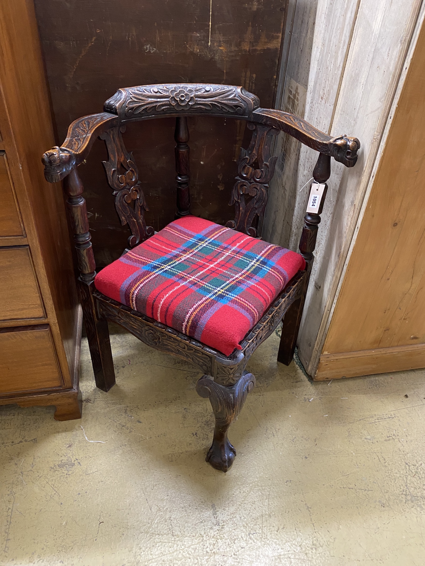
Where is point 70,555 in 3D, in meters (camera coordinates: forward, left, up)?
(1.09, 0.37, -0.70)

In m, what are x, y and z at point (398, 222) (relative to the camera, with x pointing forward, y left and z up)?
(1.23, -0.54, 0.17)

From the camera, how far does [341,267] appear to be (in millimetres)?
1311

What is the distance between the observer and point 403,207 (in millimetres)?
1197

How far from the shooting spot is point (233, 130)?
1.49m

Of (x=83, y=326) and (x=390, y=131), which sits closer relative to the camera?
(x=390, y=131)

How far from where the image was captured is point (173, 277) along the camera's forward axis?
46.8 inches

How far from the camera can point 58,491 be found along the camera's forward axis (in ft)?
4.01

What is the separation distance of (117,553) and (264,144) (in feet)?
4.01

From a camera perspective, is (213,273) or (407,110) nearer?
(407,110)

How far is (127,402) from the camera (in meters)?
1.47

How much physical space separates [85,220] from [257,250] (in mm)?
521

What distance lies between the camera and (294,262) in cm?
130

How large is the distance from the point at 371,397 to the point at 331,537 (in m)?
0.54

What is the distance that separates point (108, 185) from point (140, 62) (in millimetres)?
394

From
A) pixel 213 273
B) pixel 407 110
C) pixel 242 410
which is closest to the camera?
pixel 407 110

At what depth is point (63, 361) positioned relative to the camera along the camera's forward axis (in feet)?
4.17

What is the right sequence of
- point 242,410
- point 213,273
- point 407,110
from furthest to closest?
1. point 242,410
2. point 213,273
3. point 407,110

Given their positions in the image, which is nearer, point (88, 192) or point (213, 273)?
point (213, 273)

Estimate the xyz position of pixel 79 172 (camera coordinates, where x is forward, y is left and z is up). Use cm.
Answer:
(147, 46, 39)

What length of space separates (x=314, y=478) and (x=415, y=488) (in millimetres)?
302

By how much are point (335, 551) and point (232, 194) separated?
1086mm

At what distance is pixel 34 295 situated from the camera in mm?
1115
